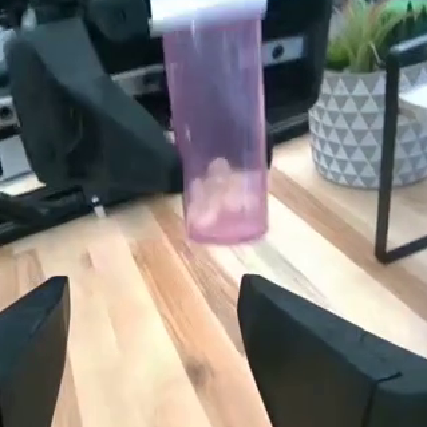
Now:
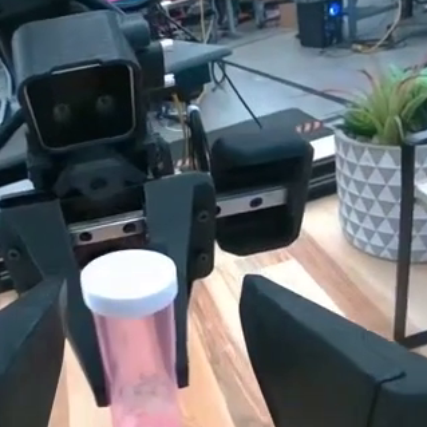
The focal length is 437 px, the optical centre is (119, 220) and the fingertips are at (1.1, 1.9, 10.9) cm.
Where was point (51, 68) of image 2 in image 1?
out of view
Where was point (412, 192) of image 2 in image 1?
[397, 103]
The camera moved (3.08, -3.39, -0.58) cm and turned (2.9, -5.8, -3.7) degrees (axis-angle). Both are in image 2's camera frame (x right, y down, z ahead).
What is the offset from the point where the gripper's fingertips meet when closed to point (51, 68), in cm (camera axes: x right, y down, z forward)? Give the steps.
Same point in image 1: out of view, so can't triangulate
Depth by eye ≈ 16.6 cm
Right of the camera = (x − centre x) × depth / focal length = (51 − 119) × 16.6 / 437 = -2.6 cm
Down from the camera = (y − centre y) × depth / focal length = (68 − 220) × 16.6 / 437 = -5.8 cm
Offset = (right, down, depth) − fingertips = (-2.6, -5.8, 16.6) − (1.1, 1.9, 10.9) = (-3.7, -7.7, 5.7) cm
Between the fingers? no
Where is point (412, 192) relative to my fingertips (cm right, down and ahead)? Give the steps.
Same point in image 1: (397, 103)
Lens distortion: small
Corrected for the turn = (397, 103) rotated by (-2.9, 5.8, 3.7) degrees = (467, 139)
Disparity in x = 467 − 412 = 55 px
Pixels from centre = 467 − 119 = 348 px
Depth = (focal length × move right − pixels from centre × move ahead) / disparity = (437 × 3.08 − 348 × (-0.58)) / 55 = (1345.96 − (-201.84)) / 55 = 1547.8 / 55 = 28.1 cm
Right of the camera ≈ 19.1 cm
Down from the camera ≈ -1.9 cm
Offset = (right, down, depth) − fingertips = (19.1, -1.9, 28.1) − (1.1, 1.9, 10.9) = (18.0, -3.8, 17.2) cm
Between the fingers? no
